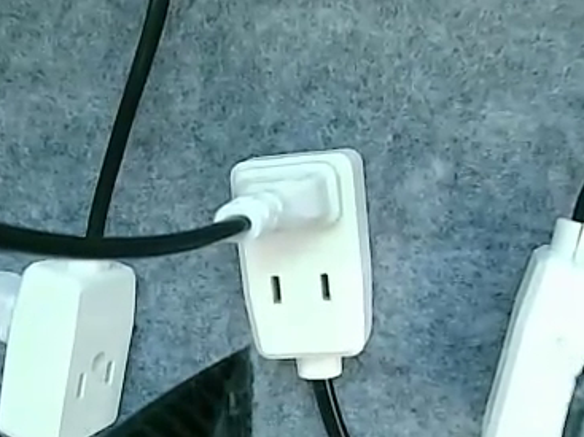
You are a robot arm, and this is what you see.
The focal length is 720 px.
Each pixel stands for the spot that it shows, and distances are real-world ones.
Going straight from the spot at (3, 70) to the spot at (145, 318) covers 7.7 cm.
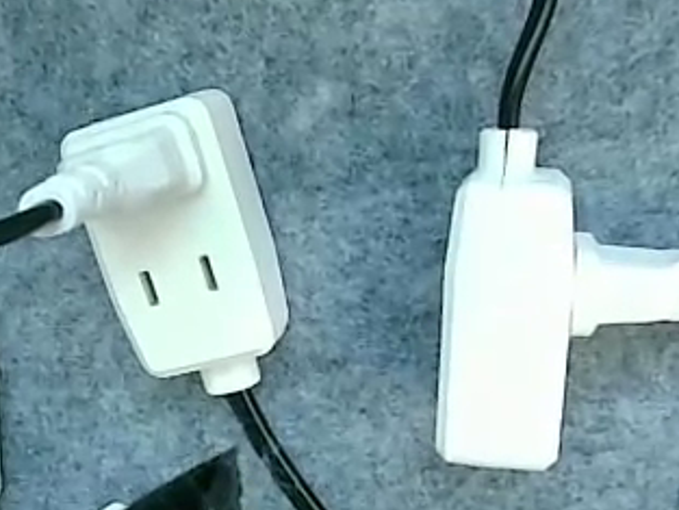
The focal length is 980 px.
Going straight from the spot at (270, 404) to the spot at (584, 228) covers 7.0 cm.
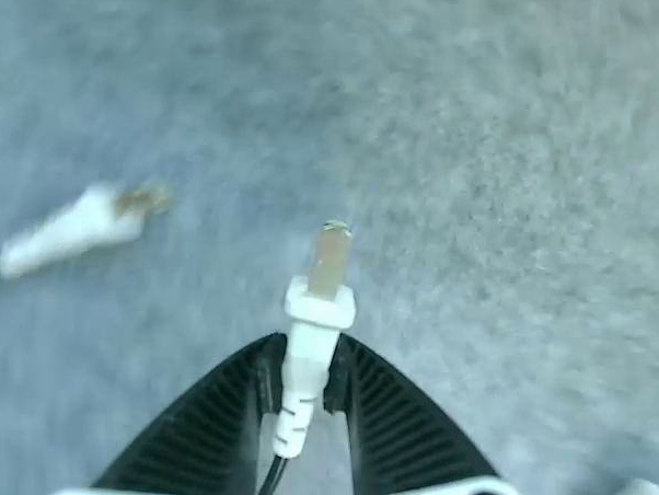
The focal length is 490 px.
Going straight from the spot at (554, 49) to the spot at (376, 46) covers 5.6 cm.
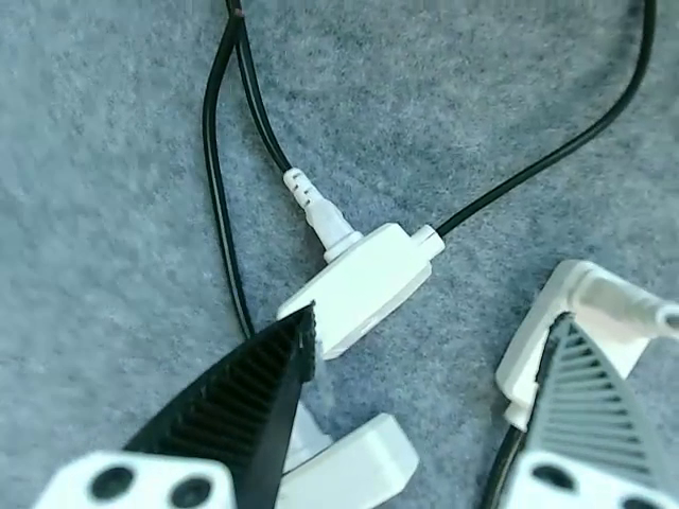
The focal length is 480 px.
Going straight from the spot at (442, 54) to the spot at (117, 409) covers 17.7 cm.
